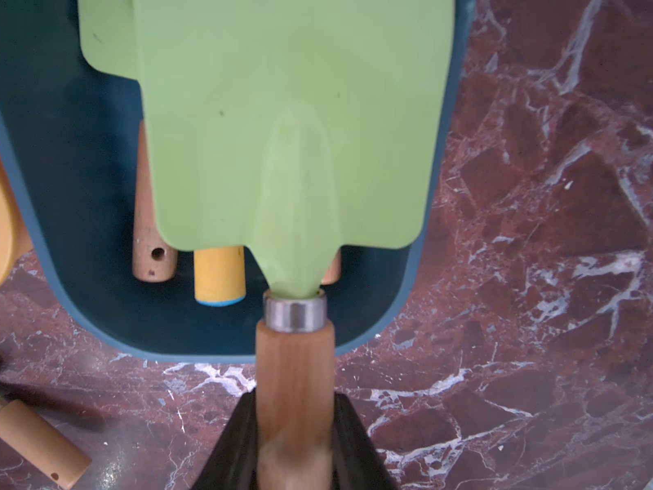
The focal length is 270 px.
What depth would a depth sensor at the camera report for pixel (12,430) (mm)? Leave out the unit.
184
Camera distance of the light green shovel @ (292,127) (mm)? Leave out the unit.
69
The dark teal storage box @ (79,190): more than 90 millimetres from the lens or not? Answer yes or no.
yes
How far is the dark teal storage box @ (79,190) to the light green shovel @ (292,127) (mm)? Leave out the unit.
118
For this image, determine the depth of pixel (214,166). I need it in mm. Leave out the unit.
65
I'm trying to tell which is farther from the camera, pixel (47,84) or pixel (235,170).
pixel (47,84)
